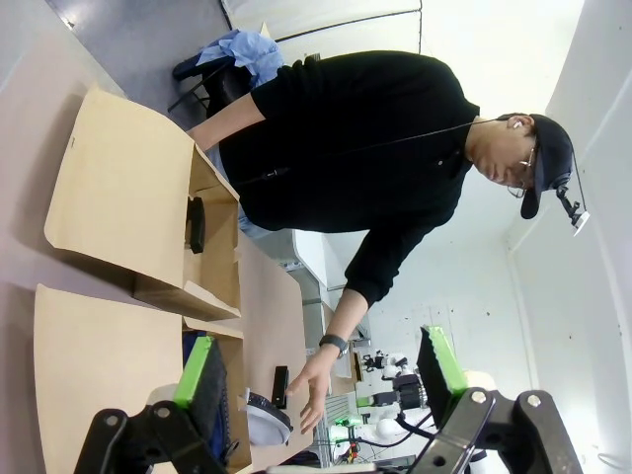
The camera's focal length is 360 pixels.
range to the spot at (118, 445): 7.7 cm
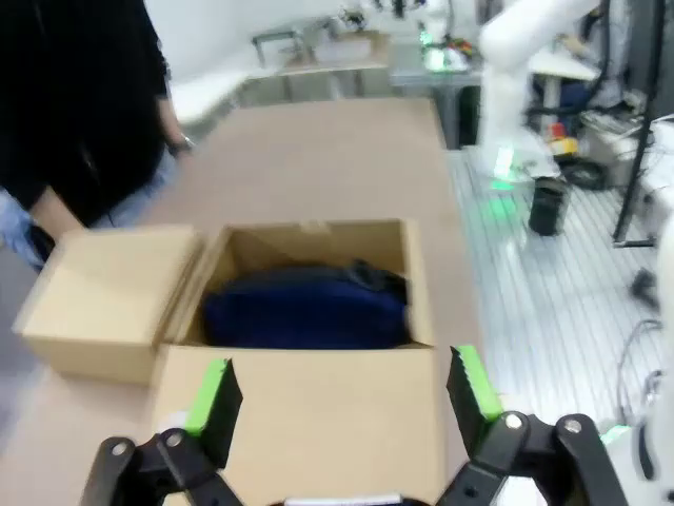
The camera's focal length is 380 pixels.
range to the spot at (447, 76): 174.7 cm
